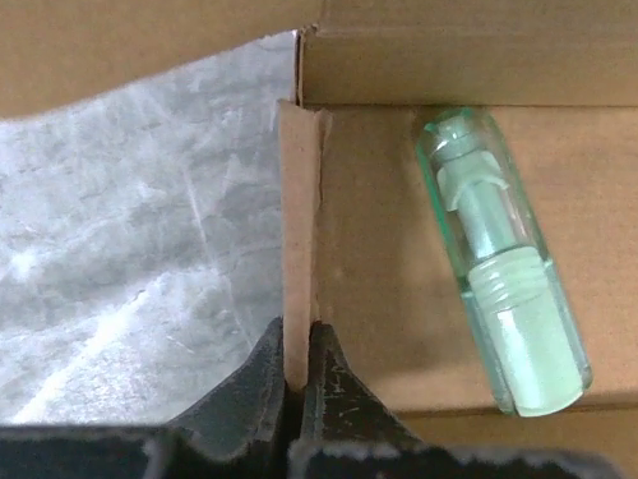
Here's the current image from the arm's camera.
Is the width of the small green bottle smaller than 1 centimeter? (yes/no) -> no
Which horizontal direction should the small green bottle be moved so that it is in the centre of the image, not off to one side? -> left
